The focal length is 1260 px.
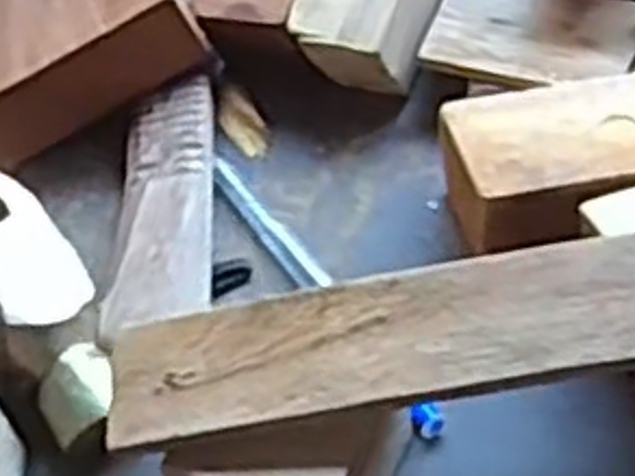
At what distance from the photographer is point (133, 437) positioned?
0.343m

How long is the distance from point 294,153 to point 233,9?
5.7cm

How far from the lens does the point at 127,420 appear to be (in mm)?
346

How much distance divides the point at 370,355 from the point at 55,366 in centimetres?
10.1

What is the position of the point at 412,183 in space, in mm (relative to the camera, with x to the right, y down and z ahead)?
(33, -19, 443)

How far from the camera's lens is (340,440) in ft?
1.110

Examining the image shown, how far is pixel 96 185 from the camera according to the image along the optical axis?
1.514 feet

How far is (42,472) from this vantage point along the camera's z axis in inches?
15.51

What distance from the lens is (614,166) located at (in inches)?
15.04

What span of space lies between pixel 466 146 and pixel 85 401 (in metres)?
0.137

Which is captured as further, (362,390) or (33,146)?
(33,146)

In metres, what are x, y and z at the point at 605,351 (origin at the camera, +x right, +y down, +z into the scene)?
(0.074, 0.029, 0.320)

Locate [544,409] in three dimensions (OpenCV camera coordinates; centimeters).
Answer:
(6.9, 5.2, 37.8)

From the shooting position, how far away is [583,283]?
1.073 feet

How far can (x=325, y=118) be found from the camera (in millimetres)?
465

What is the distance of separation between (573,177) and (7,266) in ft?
0.567

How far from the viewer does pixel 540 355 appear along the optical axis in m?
0.322

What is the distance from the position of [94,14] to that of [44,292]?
108 millimetres

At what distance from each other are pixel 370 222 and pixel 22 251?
4.47 inches
